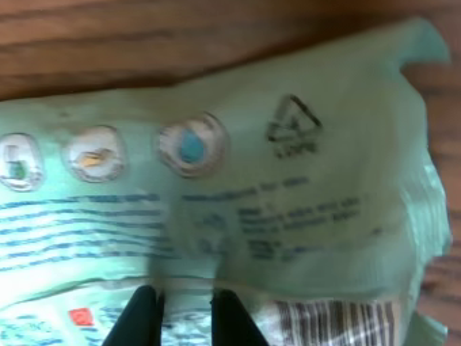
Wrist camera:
[request] Suppose the planner mirrors the frame horizontally. Which side, right or left, holds the barcode @ (346,324)?
[reply] left
[request] If someone who confuses left with right were asked to point at the object on the right here, which would they point at, the mint-green packet @ (175,181) or the barcode @ (346,324)?
[reply] the mint-green packet
[request] If you slide a card upward over the picture from the bottom, which of the barcode @ (346,324) or the mint-green packet @ (175,181) disappears sooner?
[reply] the barcode
[request] Printing this photo line by line beginning at the top, would the mint-green packet @ (175,181) start printing earlier than the barcode @ (346,324)?
[reply] yes
